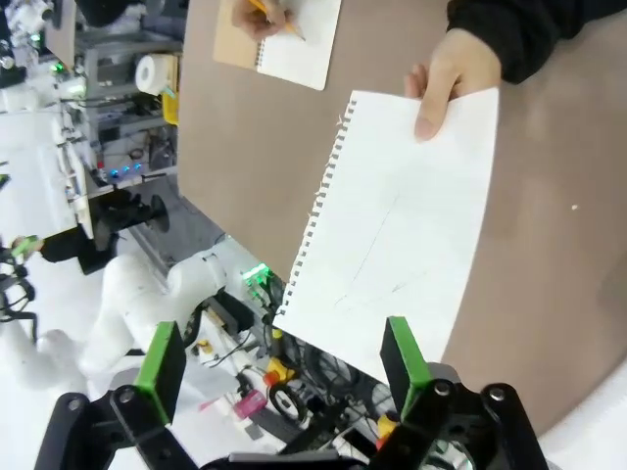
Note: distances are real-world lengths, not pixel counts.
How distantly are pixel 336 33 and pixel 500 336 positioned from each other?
453mm

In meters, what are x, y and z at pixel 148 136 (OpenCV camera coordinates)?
(-1.433, -0.930, 2.775)

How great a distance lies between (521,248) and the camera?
1.174 ft

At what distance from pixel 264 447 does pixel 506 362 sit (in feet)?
4.222

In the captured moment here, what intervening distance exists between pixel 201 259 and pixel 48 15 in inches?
93.60

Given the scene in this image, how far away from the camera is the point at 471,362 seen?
0.452 m

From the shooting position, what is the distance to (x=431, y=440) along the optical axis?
77mm

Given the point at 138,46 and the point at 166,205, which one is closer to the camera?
the point at 138,46

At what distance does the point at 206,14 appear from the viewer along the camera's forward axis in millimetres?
573

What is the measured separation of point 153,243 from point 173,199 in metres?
1.003

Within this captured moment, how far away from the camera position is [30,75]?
168.4 centimetres

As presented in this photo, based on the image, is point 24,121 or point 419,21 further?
point 24,121

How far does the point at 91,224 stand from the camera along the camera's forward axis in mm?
2320

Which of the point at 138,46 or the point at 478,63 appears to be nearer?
the point at 478,63

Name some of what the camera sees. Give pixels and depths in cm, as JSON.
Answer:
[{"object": "flat sheet", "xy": [411, 216], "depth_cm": 24.9}]

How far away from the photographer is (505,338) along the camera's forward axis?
406 millimetres

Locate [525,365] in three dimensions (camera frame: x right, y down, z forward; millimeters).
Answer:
(279, 161, 393)

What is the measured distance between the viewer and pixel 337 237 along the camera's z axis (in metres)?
0.274
